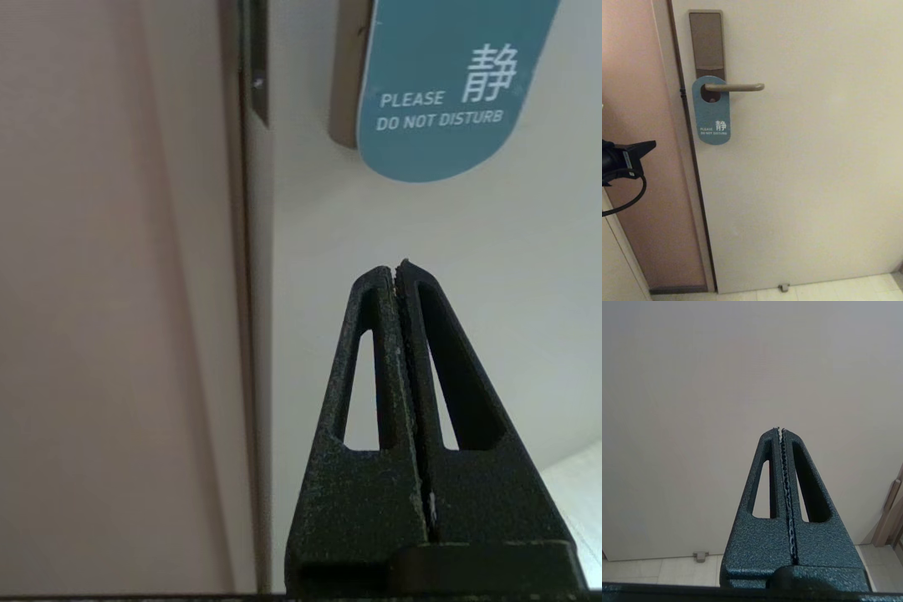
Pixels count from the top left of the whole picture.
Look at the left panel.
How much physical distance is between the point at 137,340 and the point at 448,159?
0.26 meters

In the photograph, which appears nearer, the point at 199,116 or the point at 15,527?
the point at 199,116

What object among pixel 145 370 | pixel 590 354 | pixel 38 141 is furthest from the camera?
pixel 590 354

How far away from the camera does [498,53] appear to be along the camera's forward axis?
24.6 centimetres

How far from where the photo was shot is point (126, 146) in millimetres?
312

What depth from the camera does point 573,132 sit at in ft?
1.25

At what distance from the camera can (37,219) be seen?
322 mm

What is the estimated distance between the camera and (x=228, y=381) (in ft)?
1.49

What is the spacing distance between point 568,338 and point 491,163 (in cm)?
35.9

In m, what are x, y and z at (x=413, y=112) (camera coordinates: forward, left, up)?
(0.256, -0.053, 0.089)

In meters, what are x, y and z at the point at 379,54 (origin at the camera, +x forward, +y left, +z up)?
(0.231, -0.033, 0.104)

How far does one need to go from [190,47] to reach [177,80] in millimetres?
18

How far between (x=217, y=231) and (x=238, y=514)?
383 mm

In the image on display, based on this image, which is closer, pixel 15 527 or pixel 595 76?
pixel 595 76

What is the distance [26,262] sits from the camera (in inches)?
13.28

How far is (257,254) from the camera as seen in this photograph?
363 mm

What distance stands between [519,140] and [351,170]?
12.7cm

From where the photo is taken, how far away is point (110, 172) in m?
0.32

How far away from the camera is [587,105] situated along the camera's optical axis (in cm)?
36.7

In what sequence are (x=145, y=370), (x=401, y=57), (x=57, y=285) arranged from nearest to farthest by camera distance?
(x=401, y=57)
(x=57, y=285)
(x=145, y=370)

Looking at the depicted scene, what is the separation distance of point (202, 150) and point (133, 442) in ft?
0.94

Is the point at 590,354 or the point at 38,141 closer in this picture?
the point at 38,141

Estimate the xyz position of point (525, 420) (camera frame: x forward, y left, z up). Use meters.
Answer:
(0.787, -0.334, -0.179)
